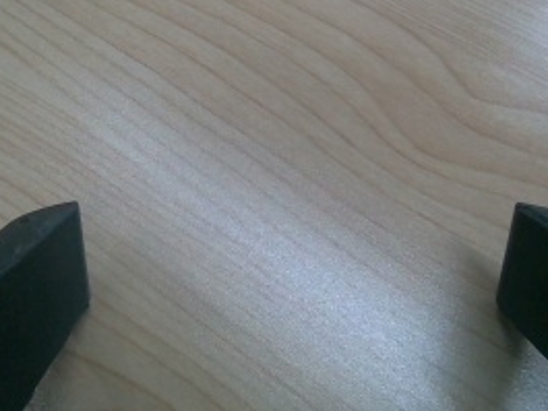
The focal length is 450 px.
lens-to-surface at [362, 40] distance - 136 mm
closer: the surface at [85, 376] or the surface at [327, 62] - The surface at [85, 376]
distance camera to the surface at [259, 1] - 142 mm
depth to the surface at [96, 213] - 108 mm
camera-to-surface at [269, 253] distance - 106 mm
